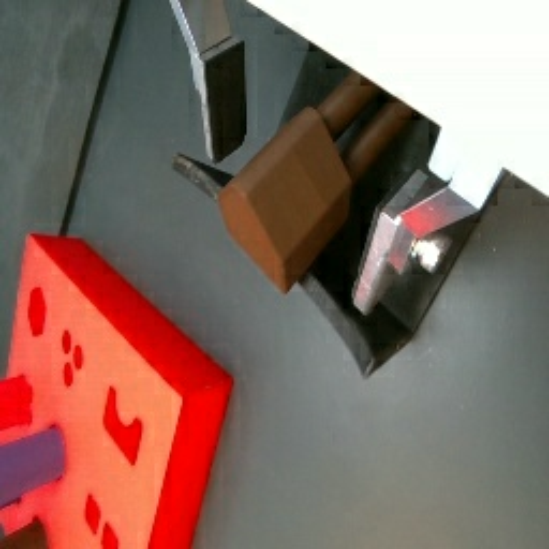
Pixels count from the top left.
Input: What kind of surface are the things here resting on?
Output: A smooth, dark grey surface
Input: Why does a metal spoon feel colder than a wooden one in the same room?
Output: Metal conducts heat away from your hand faster than wood does.
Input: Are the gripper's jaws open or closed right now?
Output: Open
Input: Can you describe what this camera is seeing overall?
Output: A brown block-shaped piece with two prongs sits near metal gripper fingers over a plain grey surface. At the lower left is a thick red board with cut-out shapes and a purple piece in front of it. A bright white area covers the upper right corner.
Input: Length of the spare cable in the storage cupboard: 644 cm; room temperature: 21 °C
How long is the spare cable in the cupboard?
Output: 644 cm
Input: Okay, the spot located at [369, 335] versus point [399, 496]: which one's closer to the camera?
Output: That would be the spot located at [369, 335].
